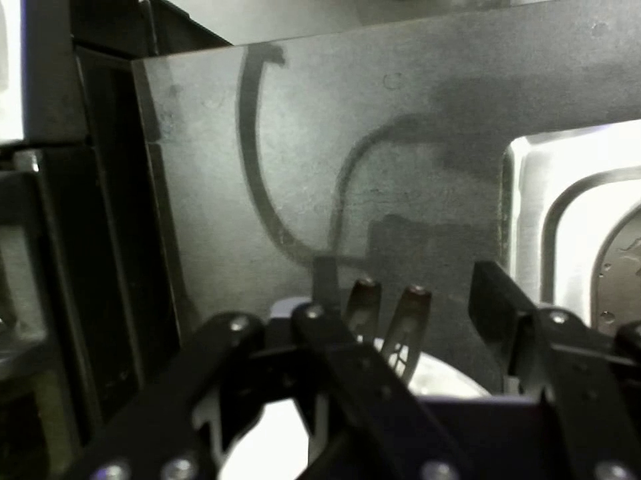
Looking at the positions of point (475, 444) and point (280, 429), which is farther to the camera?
point (280, 429)

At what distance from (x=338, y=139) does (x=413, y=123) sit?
0.125ft

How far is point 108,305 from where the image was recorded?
228mm

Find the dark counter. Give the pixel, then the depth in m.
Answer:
(326, 120), 0.246 m

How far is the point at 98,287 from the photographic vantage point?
22.2cm

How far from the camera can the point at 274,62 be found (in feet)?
0.80

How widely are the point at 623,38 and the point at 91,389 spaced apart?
0.28 metres

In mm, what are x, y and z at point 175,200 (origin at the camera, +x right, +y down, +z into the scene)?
(-78, -21, 263)

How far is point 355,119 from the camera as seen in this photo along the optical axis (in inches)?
9.63

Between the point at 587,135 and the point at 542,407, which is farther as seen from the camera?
the point at 587,135

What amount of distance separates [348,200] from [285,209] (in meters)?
0.03

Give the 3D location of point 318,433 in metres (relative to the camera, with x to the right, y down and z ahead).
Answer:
(-0.001, 0.042, 0.107)

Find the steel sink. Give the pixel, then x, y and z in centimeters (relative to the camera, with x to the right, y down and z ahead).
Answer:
(593, 150), at (12.7, -4.2, 22.8)

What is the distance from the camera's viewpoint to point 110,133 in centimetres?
23.9

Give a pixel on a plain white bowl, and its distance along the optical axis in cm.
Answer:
(450, 376), 18.5 cm

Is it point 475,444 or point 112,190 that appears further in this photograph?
point 112,190

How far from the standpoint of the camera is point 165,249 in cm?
27.0

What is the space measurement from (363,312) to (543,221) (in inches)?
4.74

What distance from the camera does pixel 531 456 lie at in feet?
0.27

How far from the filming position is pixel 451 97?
9.33 inches
